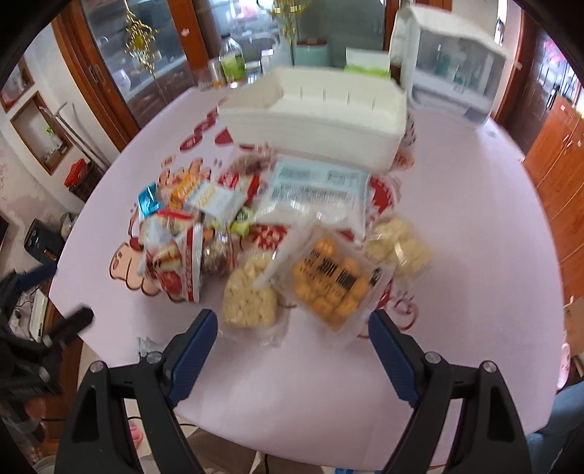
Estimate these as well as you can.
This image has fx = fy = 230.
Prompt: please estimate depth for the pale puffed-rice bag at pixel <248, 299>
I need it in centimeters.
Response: approximately 22.6 centimeters

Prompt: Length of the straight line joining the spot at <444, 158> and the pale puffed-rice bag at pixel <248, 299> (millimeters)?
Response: approximately 432 millimeters

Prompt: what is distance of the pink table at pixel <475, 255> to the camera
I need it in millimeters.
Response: approximately 248 millimeters

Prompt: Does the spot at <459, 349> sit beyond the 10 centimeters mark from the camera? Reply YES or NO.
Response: YES

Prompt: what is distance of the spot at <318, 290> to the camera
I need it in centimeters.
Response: approximately 21.0 centimeters

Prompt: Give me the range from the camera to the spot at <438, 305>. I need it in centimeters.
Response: approximately 22.8 centimeters

